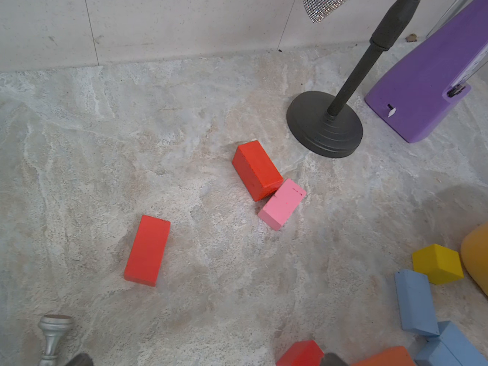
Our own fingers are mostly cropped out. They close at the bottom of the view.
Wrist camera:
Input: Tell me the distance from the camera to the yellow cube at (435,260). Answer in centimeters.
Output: 26.0 centimeters.
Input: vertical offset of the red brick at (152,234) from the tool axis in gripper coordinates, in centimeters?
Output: Down: 3.0 centimeters.
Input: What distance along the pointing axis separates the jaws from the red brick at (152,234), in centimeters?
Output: 14.1 centimeters.
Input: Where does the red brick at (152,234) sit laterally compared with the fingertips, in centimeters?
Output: Left: 5.3 centimeters.
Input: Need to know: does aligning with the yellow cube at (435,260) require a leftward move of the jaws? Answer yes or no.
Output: No.
